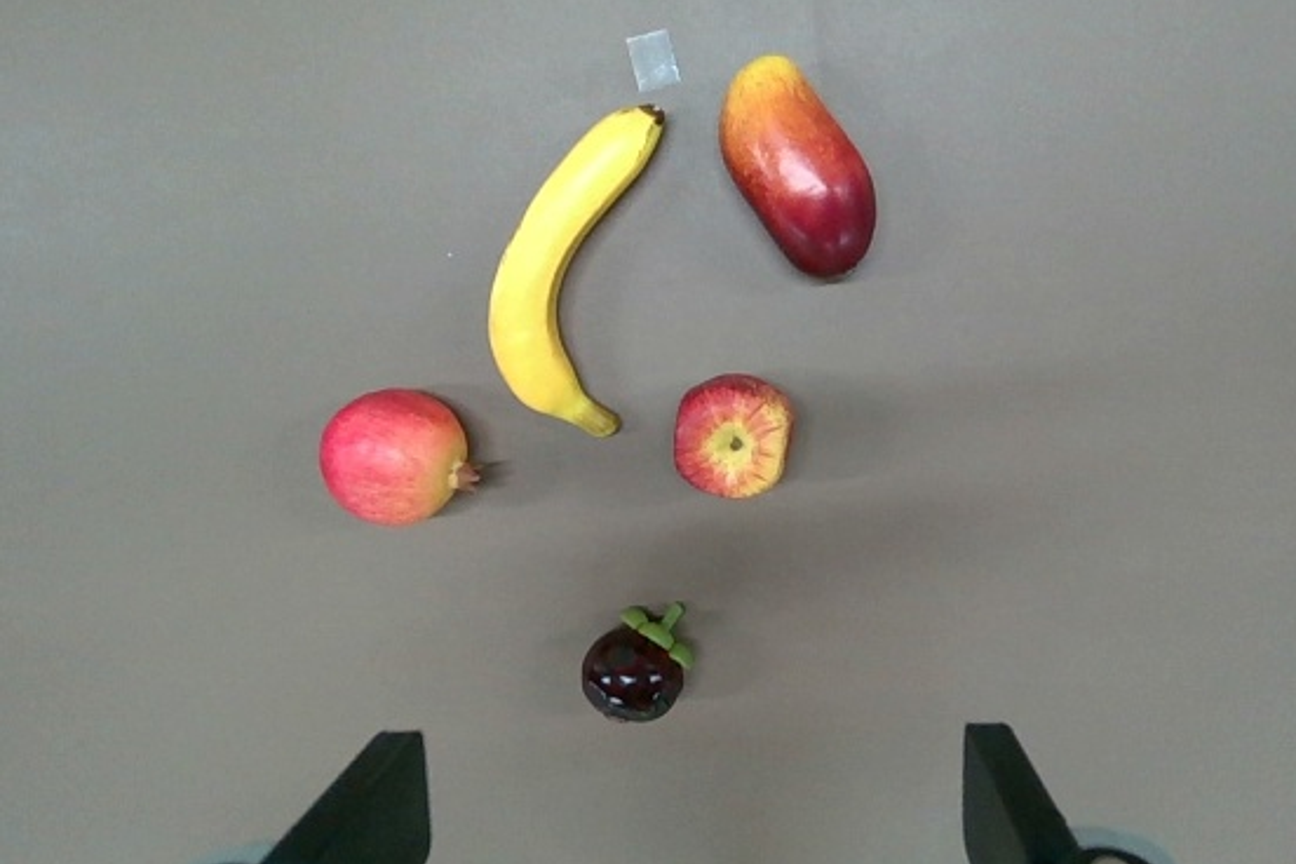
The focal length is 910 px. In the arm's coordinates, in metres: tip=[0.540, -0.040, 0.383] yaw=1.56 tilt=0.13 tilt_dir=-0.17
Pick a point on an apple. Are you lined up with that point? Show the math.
Apple: pixel (733, 437)
Where the gripper would land: (752, 385)
Gap right in the picture ≈ -0.011 m
Gap up in the picture ≈ -0.026 m
Picture right, in the arm's axes = (cos(yaw), sin(yaw)) = (cos(1.56), sin(1.56)) = (0.011, 1.000)
Picture up, in the arm's axes = (-sin(yaw), cos(yaw)) = (-1.000, 0.011)
Move = gap right × picture right + gap up × picture up = -0.011 × (0.011, 1.000) + (-0.026) × (-1.000, 0.011) = (0.026, -0.011) m
Target = tip + move = (0.540, -0.040) + (0.026, -0.011) = (0.566, -0.051) m
Length of the move = √(0.026² + (-0.011)²) = 0.028 m
Lined up (within 0.02 m)? 0.028 ≥ 0.02, so no
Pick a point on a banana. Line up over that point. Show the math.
Banana: pixel (527, 289)
Where the gripper would land: (752, 385)
Gap right in the picture ≈ -0.123 m
Gap up in the picture ≈ 0.054 m
Picture right, in the arm's axes = (cos(yaw), sin(yaw)) = (cos(1.56), sin(1.56)) = (0.011, 1.000)
Picture up, in the arm's axes = (-sin(yaw), cos(yaw)) = (-1.000, 0.011)
Move = gap right × picture right + gap up × picture up = -0.123 × (0.011, 1.000) + 0.054 × (-1.000, 0.011) = (-0.055, -0.122) m
Target = tip + move = (0.540, -0.040) + (-0.055, -0.122) = (0.485, -0.162) m
Length of the move = √((-0.055)² + (-0.122)²) = 0.134 m
Lined up already (within 0.02 m)? 0.134 ≥ 0.02, so no
